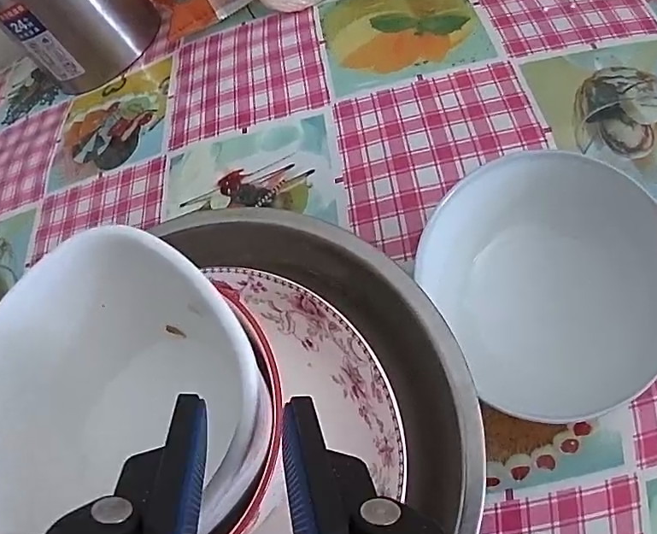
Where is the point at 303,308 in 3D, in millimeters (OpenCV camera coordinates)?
(-10, 17, 218)

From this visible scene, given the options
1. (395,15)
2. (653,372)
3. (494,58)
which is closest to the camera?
(653,372)

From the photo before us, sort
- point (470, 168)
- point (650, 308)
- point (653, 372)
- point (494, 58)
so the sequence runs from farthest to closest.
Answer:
1. point (494, 58)
2. point (470, 168)
3. point (650, 308)
4. point (653, 372)

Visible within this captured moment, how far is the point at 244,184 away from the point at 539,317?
0.198 m

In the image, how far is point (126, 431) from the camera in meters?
0.171

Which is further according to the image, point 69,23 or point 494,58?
point 69,23

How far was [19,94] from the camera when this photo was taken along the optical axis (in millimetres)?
490

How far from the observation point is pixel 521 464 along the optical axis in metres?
0.213

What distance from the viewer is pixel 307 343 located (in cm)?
22.4

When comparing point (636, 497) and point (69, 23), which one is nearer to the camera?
point (636, 497)

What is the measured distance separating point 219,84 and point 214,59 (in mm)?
35

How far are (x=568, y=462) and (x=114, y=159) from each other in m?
0.369

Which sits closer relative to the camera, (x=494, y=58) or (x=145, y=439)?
(x=145, y=439)

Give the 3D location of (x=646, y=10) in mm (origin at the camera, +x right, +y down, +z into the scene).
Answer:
(239, -180, 296)

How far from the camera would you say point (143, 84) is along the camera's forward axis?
0.417 m

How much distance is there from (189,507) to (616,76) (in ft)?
1.093

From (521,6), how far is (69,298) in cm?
34.4

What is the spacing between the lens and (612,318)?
20.3 centimetres

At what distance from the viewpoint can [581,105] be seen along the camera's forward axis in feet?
0.924

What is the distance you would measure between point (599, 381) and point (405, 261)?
120mm

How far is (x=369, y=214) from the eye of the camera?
0.957 feet

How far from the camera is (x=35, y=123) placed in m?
0.451

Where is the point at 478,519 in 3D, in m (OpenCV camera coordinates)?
(0.053, 0.082, 0.155)
